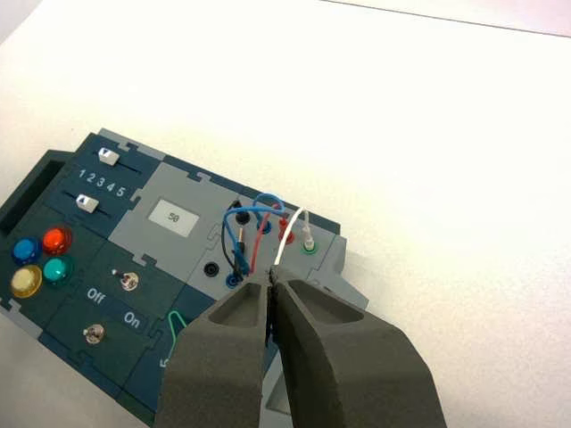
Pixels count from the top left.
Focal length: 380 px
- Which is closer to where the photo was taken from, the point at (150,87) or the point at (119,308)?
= point at (119,308)
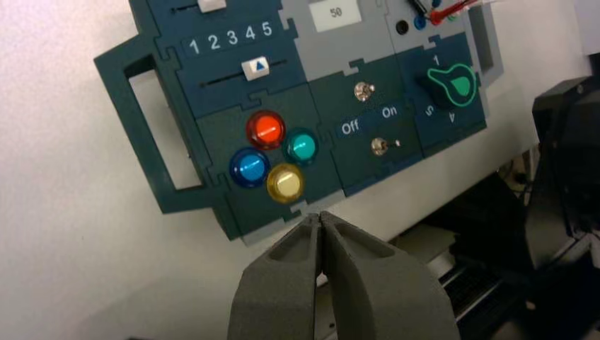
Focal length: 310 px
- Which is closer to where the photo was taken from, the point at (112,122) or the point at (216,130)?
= point at (216,130)
